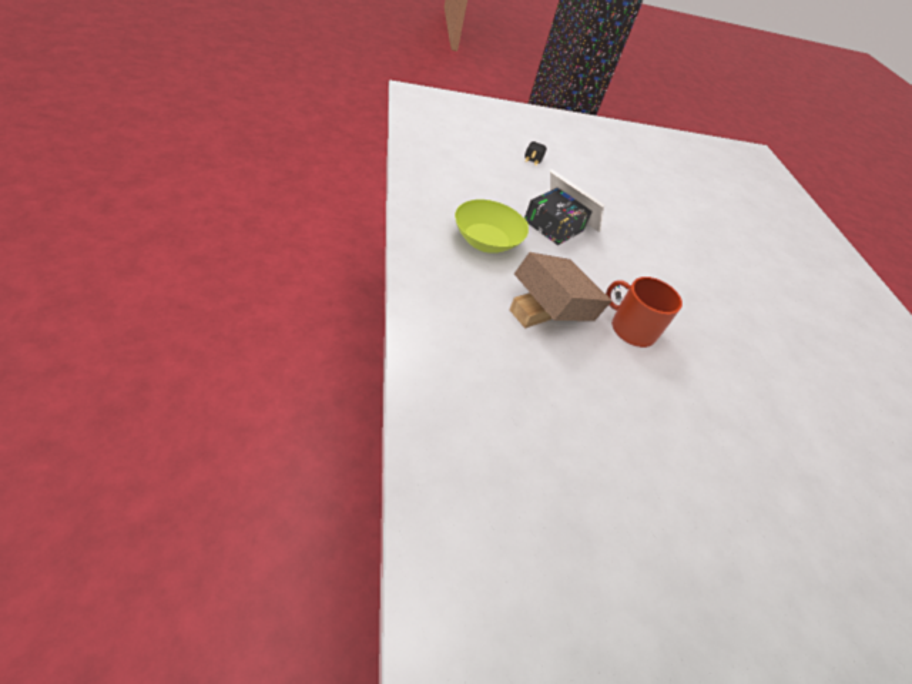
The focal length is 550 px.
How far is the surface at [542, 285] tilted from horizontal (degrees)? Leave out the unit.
68

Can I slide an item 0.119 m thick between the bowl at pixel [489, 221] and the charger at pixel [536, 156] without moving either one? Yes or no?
Yes.

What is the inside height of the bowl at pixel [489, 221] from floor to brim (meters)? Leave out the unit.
0.036

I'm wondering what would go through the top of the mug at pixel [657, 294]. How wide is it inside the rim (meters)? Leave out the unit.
0.077

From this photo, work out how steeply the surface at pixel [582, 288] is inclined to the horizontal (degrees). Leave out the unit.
22

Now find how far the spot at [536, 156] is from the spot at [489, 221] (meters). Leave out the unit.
0.287

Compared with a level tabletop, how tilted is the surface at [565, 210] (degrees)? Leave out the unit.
0

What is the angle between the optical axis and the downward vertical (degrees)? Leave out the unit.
43

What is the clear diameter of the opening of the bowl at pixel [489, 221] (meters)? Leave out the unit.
0.134

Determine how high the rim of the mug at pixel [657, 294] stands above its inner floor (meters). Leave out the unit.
0.078

